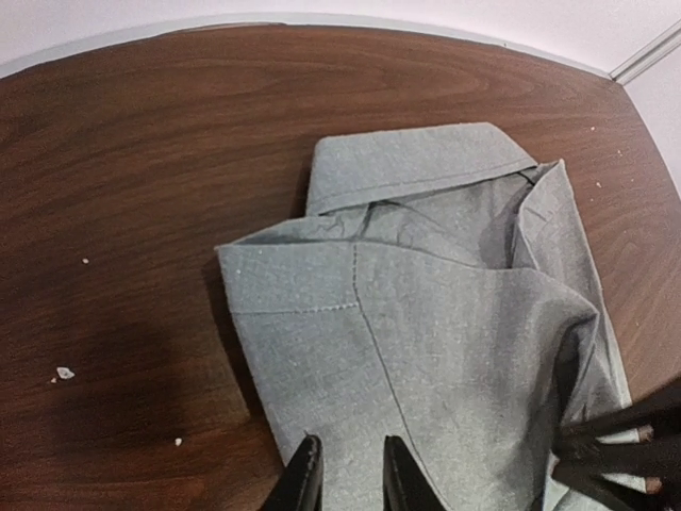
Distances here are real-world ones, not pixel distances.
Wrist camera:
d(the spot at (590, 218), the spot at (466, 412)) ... 213 millimeters
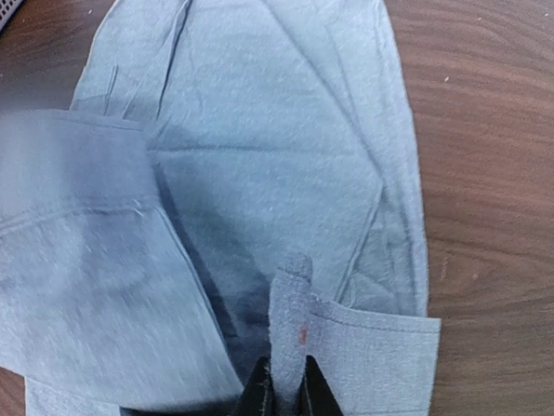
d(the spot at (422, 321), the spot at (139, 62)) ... 236 millimeters
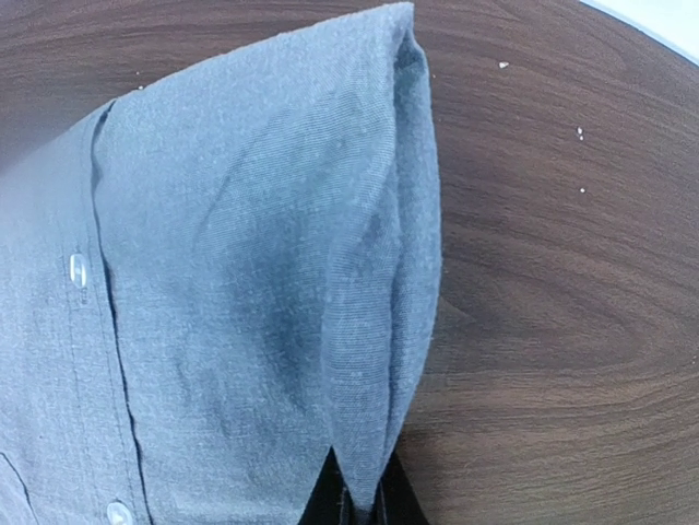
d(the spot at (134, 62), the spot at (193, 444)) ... 197 millimeters
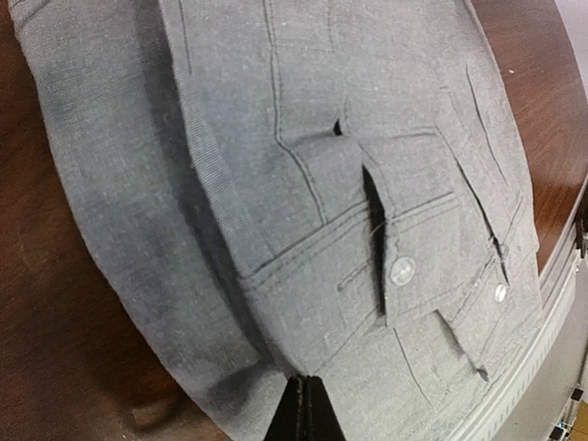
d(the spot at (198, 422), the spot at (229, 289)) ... 57 millimeters
